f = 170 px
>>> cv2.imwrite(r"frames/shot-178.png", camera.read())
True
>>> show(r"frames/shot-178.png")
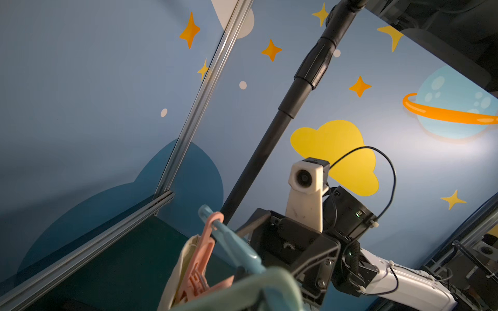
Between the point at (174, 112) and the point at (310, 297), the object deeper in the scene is the point at (174, 112).
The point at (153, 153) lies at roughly 21 in from the camera.
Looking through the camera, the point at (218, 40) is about 21 in away.
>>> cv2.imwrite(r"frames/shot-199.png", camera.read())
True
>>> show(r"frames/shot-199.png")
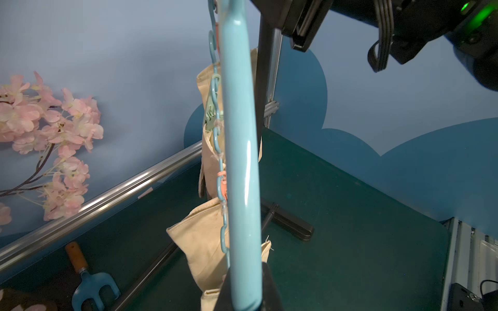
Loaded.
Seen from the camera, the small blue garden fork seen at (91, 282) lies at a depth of 14 in.
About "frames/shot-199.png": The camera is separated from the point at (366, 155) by 24 in.
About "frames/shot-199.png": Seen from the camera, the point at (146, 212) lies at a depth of 19 in.
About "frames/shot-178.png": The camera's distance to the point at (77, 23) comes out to 8 in.
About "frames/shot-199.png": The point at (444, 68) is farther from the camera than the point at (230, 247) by 14 in.
